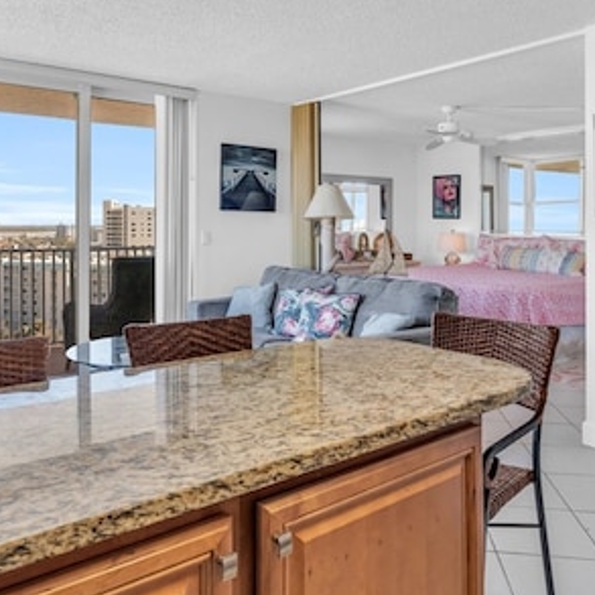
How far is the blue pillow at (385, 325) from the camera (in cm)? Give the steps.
Edge pixels: (363, 325), (412, 323)
Actual span: about 29.3 cm
Span in pixels = sqrt((412 - 363)^2 + (325 - 323)^2) = 49 px
Focal length: about 640 px
Depth = focal length * actual span / span in pixels = 640 * 29.3 / 49 = 382.7 cm
